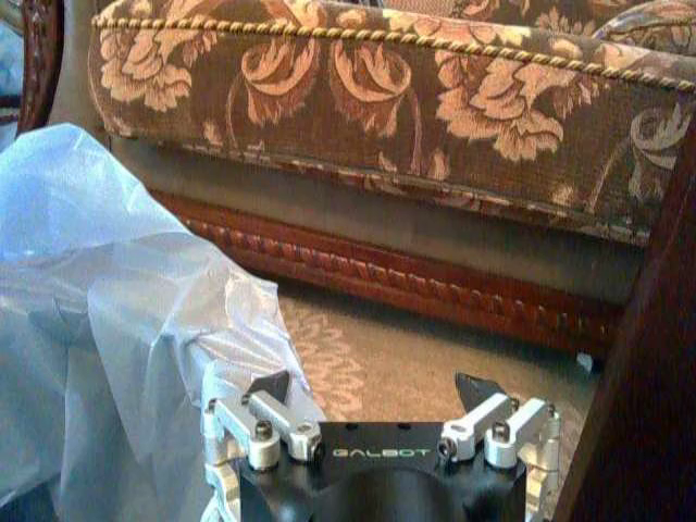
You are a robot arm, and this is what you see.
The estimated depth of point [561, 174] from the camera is 20.6 inches.
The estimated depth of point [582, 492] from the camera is 13.4 inches.
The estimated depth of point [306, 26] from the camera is 22.5 inches.
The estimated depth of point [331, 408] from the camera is 23.3 inches.
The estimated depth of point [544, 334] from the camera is 26.6 inches.
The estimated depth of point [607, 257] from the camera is 24.8 inches.
